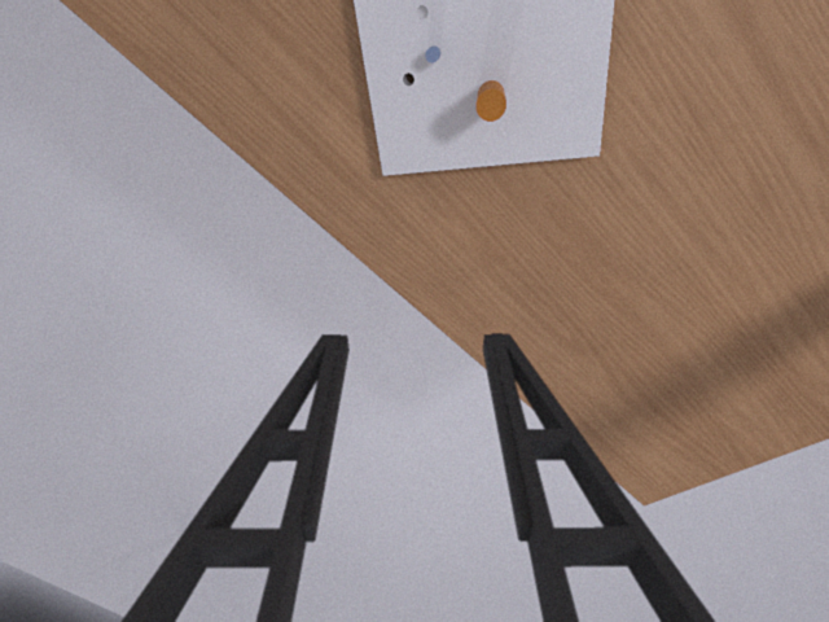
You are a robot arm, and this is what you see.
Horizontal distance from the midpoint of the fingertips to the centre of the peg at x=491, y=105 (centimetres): 2
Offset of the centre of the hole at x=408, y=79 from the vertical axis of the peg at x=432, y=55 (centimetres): 2
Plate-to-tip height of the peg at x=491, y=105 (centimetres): 4
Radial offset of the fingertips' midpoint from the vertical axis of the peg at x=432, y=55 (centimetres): 4
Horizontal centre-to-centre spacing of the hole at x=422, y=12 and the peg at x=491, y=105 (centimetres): 6
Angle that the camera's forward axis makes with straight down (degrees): 35
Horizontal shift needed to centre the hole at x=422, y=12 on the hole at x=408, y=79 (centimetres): 4
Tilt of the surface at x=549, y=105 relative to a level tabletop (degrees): 0
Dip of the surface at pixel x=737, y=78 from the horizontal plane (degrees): 0
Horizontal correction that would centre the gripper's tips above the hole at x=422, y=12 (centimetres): 7
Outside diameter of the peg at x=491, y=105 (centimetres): 2
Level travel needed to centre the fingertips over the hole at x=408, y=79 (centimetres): 4
